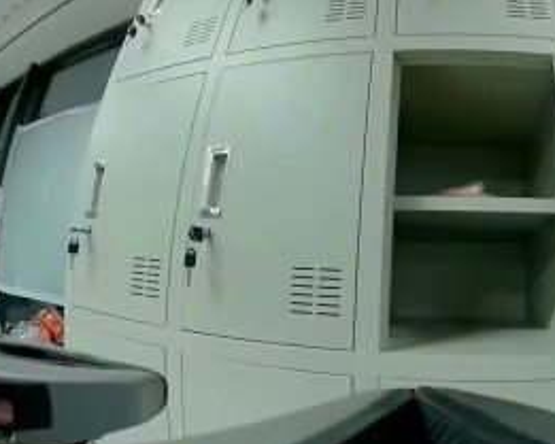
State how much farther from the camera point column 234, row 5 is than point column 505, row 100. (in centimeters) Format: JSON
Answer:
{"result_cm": 12.0}
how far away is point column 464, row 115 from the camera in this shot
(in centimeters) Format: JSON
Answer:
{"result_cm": 56.1}
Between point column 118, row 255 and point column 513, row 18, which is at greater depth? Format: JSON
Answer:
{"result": "point column 118, row 255"}
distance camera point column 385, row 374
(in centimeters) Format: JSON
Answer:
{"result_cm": 34.3}
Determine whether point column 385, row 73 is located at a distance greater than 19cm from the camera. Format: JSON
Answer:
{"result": true}
